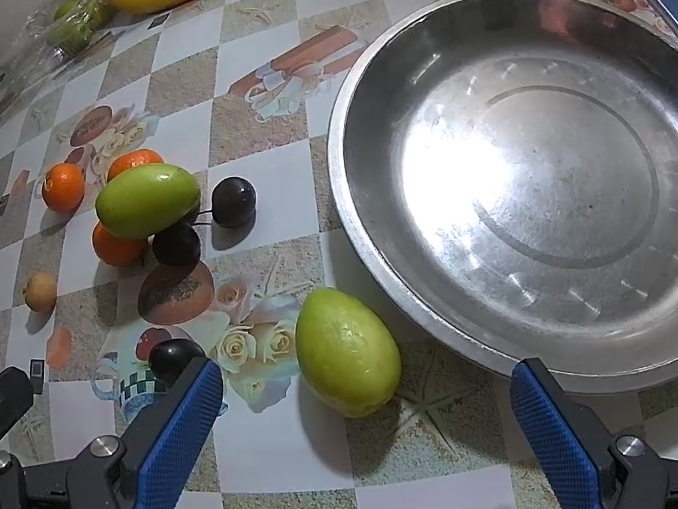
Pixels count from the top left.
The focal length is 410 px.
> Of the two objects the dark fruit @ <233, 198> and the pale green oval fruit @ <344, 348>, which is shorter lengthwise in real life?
dark fruit
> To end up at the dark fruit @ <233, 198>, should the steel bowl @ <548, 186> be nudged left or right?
left
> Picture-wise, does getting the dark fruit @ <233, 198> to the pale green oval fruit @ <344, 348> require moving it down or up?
down
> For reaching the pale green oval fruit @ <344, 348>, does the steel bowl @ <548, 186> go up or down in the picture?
down
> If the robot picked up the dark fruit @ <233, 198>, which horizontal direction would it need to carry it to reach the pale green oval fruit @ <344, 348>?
right
